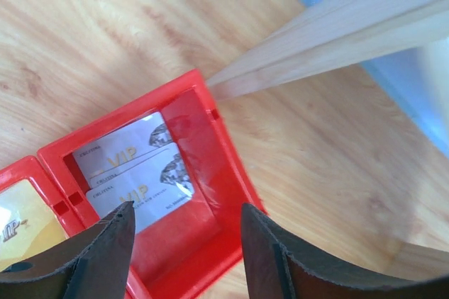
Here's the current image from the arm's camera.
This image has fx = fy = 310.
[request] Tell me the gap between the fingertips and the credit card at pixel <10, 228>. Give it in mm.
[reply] 157 mm
